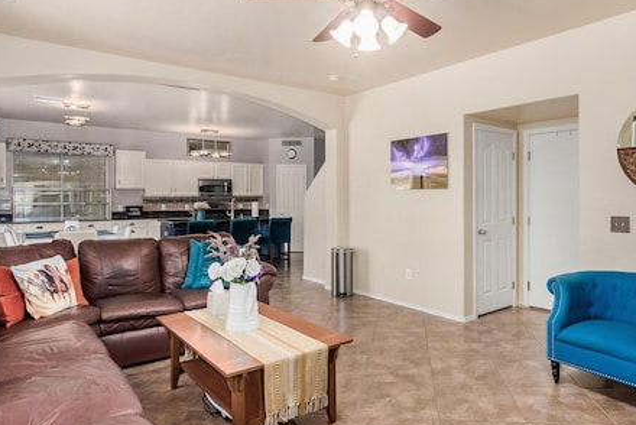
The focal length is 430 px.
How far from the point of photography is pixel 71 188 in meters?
8.23

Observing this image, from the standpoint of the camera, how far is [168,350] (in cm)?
356

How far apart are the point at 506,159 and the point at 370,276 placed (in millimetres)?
2204

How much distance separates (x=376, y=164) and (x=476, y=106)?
1564mm

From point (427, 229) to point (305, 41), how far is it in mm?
2368

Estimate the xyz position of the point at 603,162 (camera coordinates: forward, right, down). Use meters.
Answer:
(3.14, 2.24, -0.39)

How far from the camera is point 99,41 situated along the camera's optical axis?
3.86 m

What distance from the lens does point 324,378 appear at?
93.3 inches

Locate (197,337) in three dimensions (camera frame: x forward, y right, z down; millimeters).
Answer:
(2591, -680, 715)

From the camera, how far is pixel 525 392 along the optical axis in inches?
109

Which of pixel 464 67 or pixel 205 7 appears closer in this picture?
pixel 205 7

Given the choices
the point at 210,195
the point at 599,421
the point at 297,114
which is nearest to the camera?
the point at 599,421

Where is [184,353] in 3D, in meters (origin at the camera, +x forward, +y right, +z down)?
(3.19, -0.92, 0.99)

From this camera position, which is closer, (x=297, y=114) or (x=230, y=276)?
(x=230, y=276)

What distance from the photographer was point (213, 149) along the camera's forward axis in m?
9.31

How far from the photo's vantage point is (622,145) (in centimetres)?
299

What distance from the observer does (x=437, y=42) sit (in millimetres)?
3626

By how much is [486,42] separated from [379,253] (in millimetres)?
2770

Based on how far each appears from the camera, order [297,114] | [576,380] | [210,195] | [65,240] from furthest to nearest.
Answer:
[210,195] → [297,114] → [65,240] → [576,380]

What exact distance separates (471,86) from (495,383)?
2.75 metres

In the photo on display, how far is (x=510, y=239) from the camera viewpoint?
4733mm

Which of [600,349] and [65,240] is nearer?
[600,349]

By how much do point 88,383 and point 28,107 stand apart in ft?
20.4
